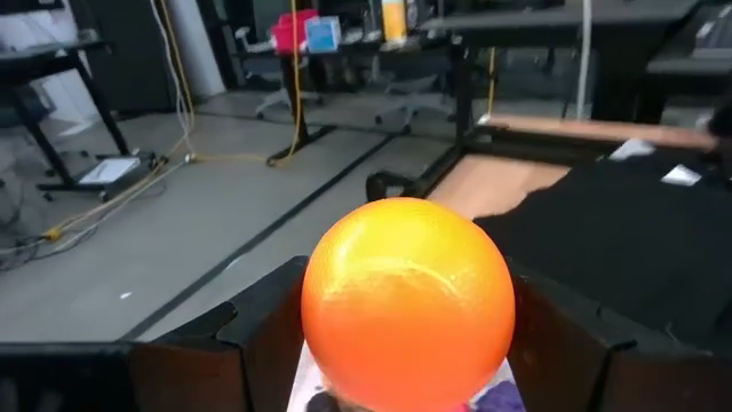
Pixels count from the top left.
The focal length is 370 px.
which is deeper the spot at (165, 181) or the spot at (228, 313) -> spot at (165, 181)
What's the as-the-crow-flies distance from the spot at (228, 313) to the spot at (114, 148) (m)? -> 3.84
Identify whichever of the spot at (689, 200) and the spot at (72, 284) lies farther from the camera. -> spot at (72, 284)
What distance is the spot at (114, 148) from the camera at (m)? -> 3.19
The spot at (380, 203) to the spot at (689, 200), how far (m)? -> 0.41
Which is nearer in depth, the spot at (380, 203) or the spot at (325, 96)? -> spot at (380, 203)
